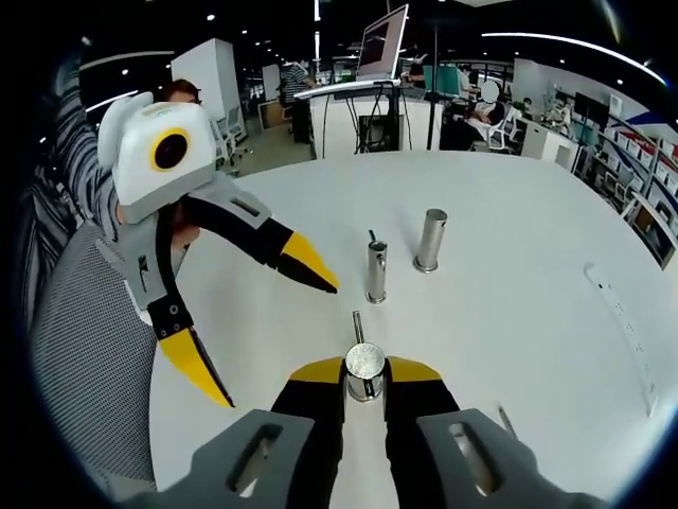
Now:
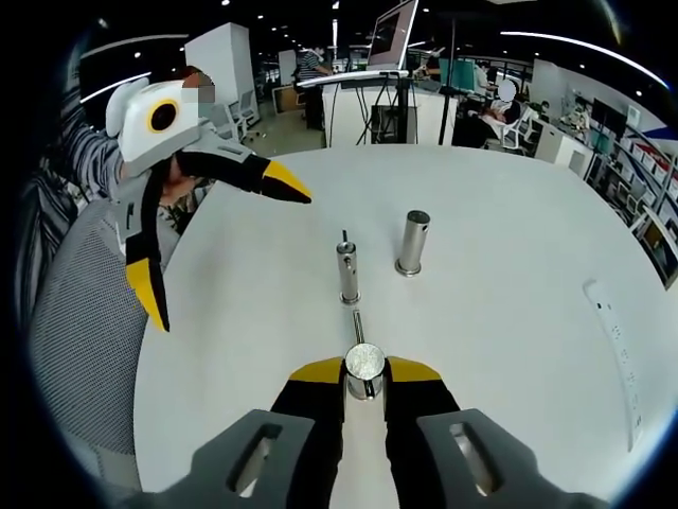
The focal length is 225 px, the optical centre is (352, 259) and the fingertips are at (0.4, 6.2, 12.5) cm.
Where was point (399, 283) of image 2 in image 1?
[419, 280]
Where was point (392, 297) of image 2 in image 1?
[412, 293]
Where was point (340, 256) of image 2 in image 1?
[373, 253]
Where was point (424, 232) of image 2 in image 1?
[442, 229]
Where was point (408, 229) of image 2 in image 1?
[427, 227]
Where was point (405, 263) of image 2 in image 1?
[423, 260]
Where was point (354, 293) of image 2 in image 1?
[380, 291]
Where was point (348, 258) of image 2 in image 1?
[380, 255]
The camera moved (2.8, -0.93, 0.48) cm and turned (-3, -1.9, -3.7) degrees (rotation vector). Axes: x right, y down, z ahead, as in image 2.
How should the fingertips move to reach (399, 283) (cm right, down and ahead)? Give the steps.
Match in image 1: (419, 280)
Lens distortion: small
With the camera's turn undone = (419, 280) rotated by (3, 1.9, 3.7) degrees = (426, 273)
Disparity in x = 426 − 399 = 27 px
Pixels from centre = 426 − 352 = 74 px
Depth = (focal length × move right − pixels from centre × move ahead) / disparity = (225 × 2.8 − 74 × 0.48) / 27 = (630 − 35.52) / 27 = 594.48 / 27 = 22.0 cm
Right of the camera = (x − centre x) × depth / focal length = (399 − 352) × 22.0 / 225 = 4.6 cm
Down from the camera = (y − centre y) × depth / focal length = (283 − 259) × 22.0 / 225 = 2.3 cm
From the fingertips = (right, down, depth) − fingertips = (4.6, 2.3, 22.0) − (0.4, 6.2, 12.5) = (4.2, -3.9, 9.5) cm
Between the fingers? no
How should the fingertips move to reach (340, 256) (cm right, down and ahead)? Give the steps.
Match in image 1: (373, 253)
Lens distortion: small
With the camera's turn undone = (373, 253) rotated by (3, 1.9, 3.7) degrees = (381, 243)
Disparity in x = 381 − 340 = 41 px
Pixels from centre = 381 − 352 = 29 px
Depth = (focal length × move right − pixels from centre × move ahead) / disparity = (225 × 2.8 − 29 × 0.48) / 41 = (630 − 13.92) / 41 = 616.08 / 41 = 15.0 cm
Right of the camera = (x − centre x) × depth / focal length = (340 − 352) × 15.0 / 225 = -0.8 cm
Down from the camera = (y − centre y) × depth / focal length = (256 − 259) × 15.0 / 225 = -0.2 cm
From the fingertips = (right, down, depth) − fingertips = (-0.8, -0.2, 15.0) − (0.4, 6.2, 12.5) = (-1.2, -6.4, 2.5) cm
Between the fingers? no
